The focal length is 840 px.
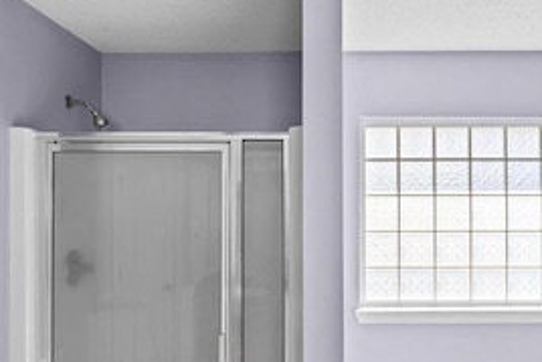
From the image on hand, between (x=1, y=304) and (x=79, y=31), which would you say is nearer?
(x=1, y=304)

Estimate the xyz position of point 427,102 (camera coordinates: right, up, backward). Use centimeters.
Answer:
(77, 39, -407)

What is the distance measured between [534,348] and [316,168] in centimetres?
211

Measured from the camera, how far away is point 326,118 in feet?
7.95

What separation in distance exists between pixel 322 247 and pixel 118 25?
191cm

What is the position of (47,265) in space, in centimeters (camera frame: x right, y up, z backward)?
(-90, -34, -342)

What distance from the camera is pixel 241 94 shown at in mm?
4619

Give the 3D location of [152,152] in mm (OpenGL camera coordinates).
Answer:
(-473, 113, -3409)

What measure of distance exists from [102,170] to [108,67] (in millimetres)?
1355

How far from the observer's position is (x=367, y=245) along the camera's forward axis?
4.17 metres

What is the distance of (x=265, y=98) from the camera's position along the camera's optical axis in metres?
4.61

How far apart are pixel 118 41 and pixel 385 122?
1.40m

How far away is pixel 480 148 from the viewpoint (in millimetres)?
4167

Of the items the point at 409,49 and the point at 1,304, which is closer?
the point at 1,304

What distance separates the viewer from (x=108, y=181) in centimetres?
342

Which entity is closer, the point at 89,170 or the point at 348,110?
the point at 89,170

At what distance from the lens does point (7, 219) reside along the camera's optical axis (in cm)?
330

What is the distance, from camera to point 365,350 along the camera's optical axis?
4033 millimetres

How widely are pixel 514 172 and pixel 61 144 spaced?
2.19 m

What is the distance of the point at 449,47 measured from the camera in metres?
3.97

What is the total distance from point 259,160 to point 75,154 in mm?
744
